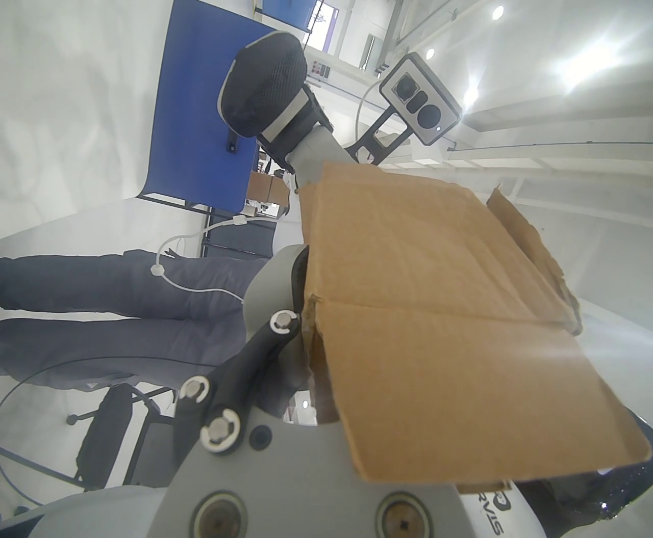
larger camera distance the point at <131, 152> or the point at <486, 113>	point at <486, 113>
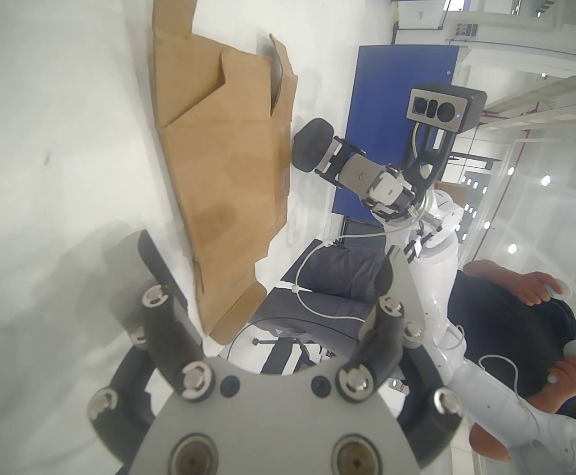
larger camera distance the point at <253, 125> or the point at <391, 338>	point at <253, 125>
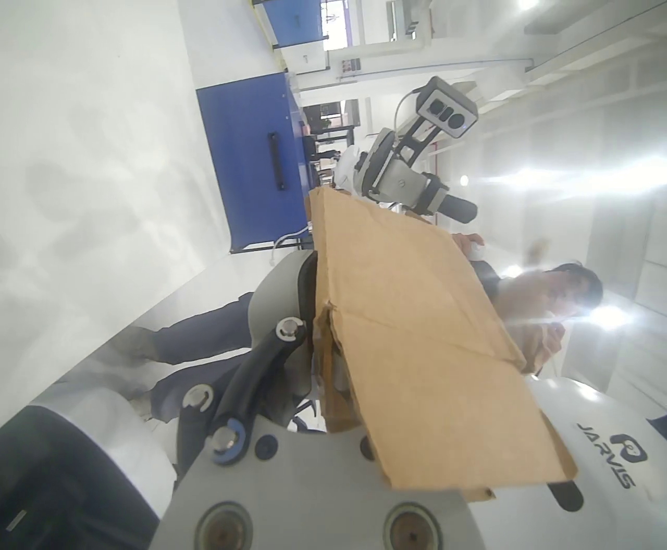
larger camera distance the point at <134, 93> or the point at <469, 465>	point at <134, 93>
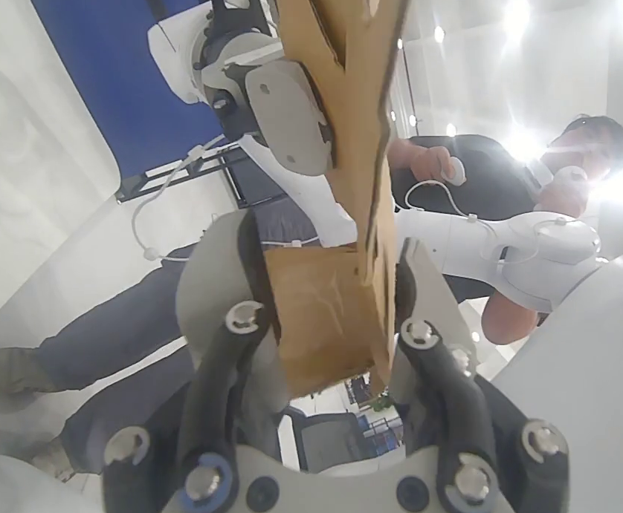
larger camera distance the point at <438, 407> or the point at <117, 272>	point at <117, 272>
